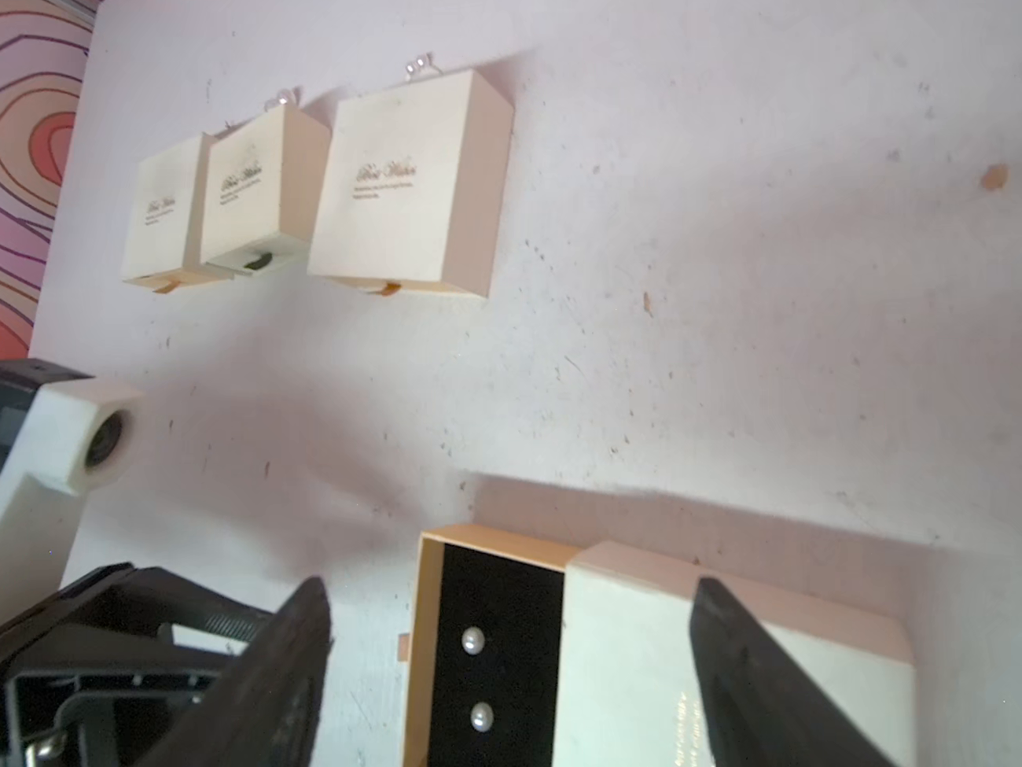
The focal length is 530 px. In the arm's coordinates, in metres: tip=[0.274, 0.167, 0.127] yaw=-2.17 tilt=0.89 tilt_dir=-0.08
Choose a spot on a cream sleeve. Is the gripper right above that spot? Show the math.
Cream sleeve: at (635, 652)
Where the gripper would land: (681, 539)
Error right in the image ≈ -0.007 m
Error up in the image ≈ -0.027 m
Image right, in the arm's axes = (cos(yaw), sin(yaw)) = (cos(-2.17), sin(-2.17)) = (-0.564, -0.826)
Image up, in the arm's axes = (-sin(yaw), cos(yaw)) = (0.826, -0.564)
Move = error right × image right + error up × image up = -0.007 × (-0.564, -0.826) + (-0.027) × (0.826, -0.564) = (-0.018, 0.021) m
Target = tip + move = (0.274, 0.167) + (-0.018, 0.021) = (0.256, 0.188) m
Length of the move = √((-0.018)² + 0.021²) = 0.028 m
Lined up (within 0.02 m)? 0.028 ≥ 0.02, so no
